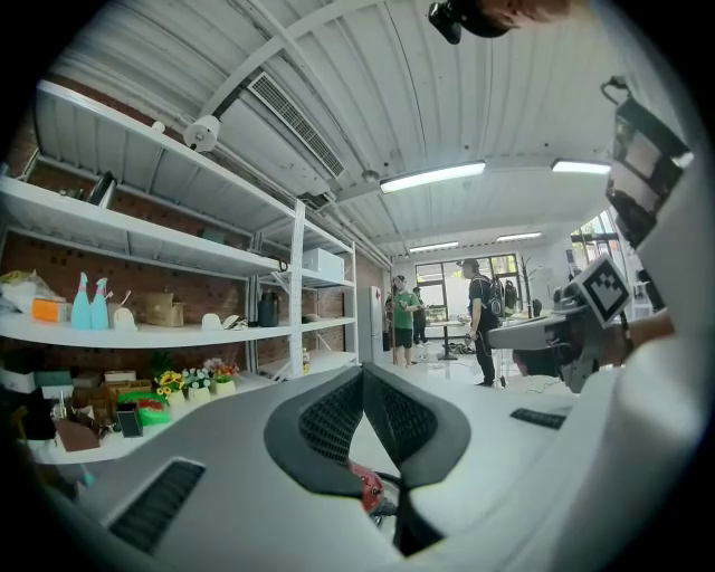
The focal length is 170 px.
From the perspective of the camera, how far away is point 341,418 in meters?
0.07

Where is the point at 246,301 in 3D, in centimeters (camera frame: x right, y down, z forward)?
(-99.8, 14.4, 132.9)

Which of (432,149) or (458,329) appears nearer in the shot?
(432,149)

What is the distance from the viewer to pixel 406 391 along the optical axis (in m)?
0.06

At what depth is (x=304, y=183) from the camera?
5.564 ft

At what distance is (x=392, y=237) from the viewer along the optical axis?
3.94 m

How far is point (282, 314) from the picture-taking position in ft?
5.78

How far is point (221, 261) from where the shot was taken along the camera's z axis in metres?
0.79

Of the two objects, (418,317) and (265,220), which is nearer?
(265,220)

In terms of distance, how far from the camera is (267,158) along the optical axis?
1.27m

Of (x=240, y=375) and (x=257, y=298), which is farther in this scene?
(x=257, y=298)

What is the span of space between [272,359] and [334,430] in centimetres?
187.5

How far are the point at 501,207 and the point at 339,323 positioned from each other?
12.063ft

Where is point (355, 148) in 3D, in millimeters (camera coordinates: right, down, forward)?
(-40, -1537, 1593)

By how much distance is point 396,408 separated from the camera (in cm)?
6.7

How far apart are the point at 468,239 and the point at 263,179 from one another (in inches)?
201.00

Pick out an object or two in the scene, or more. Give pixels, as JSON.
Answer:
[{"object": "red vacuum cleaner", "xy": [368, 487]}]

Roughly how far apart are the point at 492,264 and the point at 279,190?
6101 mm
